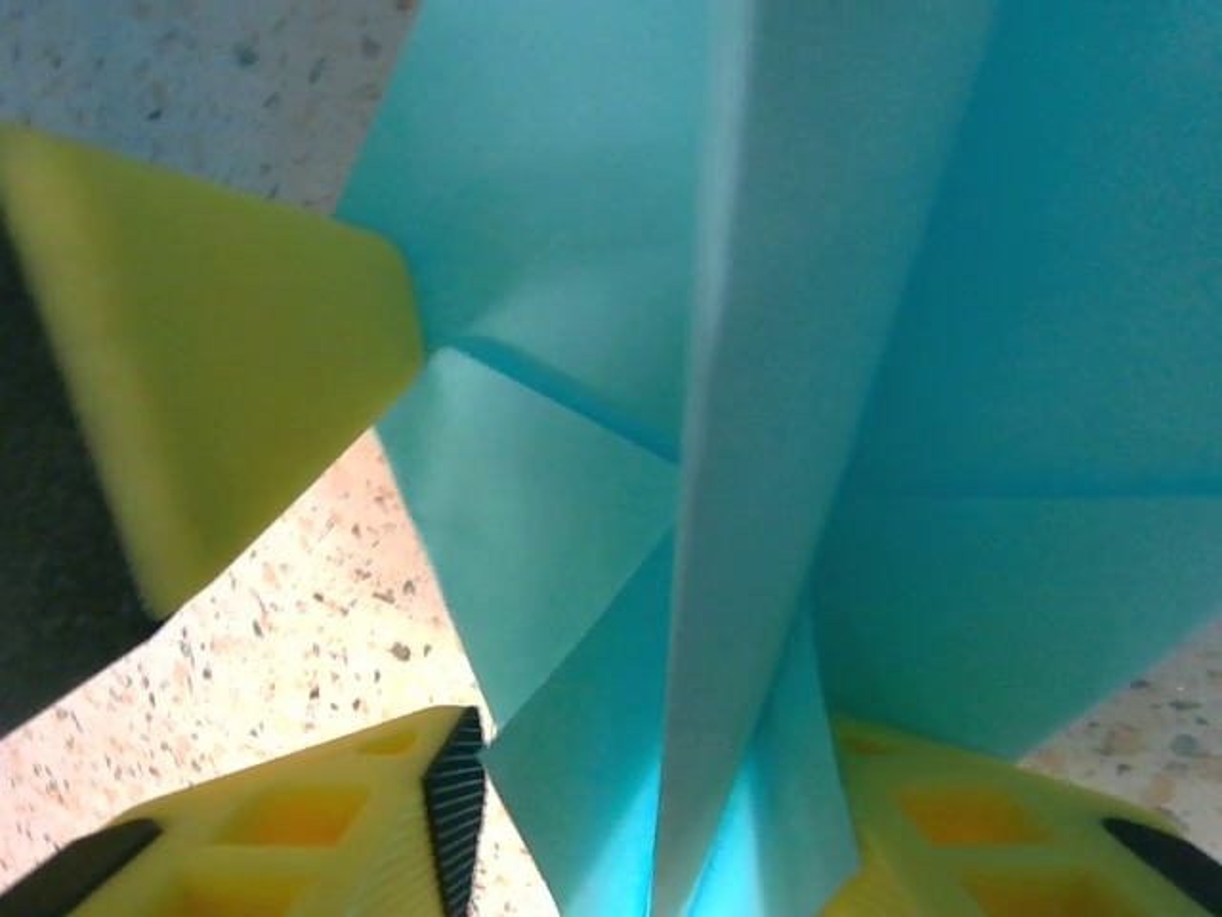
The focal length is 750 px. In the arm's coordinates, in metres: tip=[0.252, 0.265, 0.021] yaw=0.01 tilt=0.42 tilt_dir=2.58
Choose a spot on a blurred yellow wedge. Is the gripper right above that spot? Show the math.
Blurred yellow wedge: pixel (210, 346)
Where the gripper would land: (624, 744)
Offset right in the picture ≈ -0.020 m
Offset up in the picture ≈ 0.051 m
Picture right, in the arm's axes = (cos(yaw), sin(yaw)) = (cos(0.01), sin(0.01)) = (1.000, 0.010)
Picture up, in the arm's axes = (-sin(yaw), cos(yaw)) = (-0.010, 1.000)
Move = offset right * picture right + offset up * picture up = -0.020 * (1.000, 0.010) + 0.051 * (-0.010, 1.000) = (-0.021, 0.051) m
New position = tip + move = (0.252, 0.265) + (-0.021, 0.051) = (0.231, 0.316) m
Distance to move = sqrt((-0.021)^2 + 0.051^2) = 0.055 m
Lined up (within 0.02 m)? 0.055 >= 0.02, so no
